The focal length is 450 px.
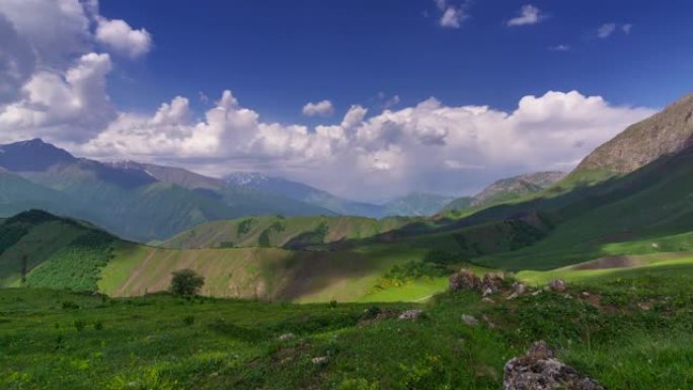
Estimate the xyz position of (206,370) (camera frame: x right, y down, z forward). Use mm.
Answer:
(-6212, 7760, 19875)

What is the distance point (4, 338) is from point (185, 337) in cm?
1729

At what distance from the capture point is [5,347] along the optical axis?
34.6m

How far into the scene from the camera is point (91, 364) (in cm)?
2623

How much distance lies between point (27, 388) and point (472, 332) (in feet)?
71.7

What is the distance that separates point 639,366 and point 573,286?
22279mm

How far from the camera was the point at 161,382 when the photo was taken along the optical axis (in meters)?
19.1

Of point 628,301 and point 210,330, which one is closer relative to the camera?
point 628,301

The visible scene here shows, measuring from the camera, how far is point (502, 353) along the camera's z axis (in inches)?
828

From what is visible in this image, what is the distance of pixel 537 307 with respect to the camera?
1045 inches

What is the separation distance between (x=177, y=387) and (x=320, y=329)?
19.1 metres

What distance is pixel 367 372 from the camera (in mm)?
17188

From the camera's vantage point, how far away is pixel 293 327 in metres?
37.3

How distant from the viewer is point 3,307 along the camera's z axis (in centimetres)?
6575

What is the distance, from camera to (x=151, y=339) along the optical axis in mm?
32375

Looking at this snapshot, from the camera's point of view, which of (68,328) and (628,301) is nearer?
(628,301)

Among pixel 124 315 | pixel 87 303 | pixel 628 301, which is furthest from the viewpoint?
pixel 87 303

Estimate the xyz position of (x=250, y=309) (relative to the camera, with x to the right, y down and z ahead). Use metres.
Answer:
(-12.27, 14.67, 57.53)

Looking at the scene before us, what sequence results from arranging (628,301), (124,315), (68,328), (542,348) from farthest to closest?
(124,315) → (68,328) → (628,301) → (542,348)

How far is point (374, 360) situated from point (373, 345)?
4.13ft

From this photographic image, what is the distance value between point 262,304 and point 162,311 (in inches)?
553

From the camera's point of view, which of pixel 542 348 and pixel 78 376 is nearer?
pixel 542 348

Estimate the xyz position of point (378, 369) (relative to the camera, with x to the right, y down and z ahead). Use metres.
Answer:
(1.24, 6.76, 17.42)
